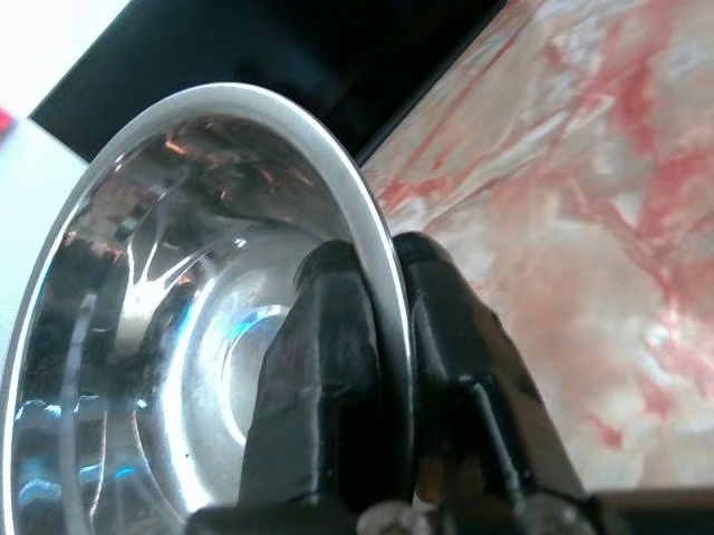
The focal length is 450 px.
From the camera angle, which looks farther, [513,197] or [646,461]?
[513,197]

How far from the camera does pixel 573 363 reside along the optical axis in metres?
0.203

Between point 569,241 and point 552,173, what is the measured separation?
0.259 ft

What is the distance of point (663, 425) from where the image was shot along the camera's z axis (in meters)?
0.157

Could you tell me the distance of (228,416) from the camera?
0.442ft

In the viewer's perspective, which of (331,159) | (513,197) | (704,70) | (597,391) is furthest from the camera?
(513,197)

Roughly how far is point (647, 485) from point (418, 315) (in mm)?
139

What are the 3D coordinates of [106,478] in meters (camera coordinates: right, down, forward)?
(-0.075, 0.065, 0.133)

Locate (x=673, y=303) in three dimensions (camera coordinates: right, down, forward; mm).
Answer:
(132, 18, 186)

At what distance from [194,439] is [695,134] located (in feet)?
0.928

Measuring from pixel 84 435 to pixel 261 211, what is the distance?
89 millimetres

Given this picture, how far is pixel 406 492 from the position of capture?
6.5cm

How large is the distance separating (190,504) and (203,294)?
0.062m

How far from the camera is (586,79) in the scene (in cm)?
36.6

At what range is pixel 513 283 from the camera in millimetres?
273

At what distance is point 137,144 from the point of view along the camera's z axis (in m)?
0.122

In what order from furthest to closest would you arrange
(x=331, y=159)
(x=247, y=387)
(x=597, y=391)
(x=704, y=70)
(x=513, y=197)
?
(x=513, y=197) > (x=704, y=70) > (x=597, y=391) > (x=247, y=387) > (x=331, y=159)

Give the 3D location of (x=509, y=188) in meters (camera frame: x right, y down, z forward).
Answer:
(0.119, -0.057, 0.348)

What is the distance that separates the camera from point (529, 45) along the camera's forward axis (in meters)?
0.511

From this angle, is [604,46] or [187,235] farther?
[604,46]

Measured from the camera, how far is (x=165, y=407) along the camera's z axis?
0.143 m

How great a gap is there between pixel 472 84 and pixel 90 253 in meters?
0.547

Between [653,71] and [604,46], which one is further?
[604,46]
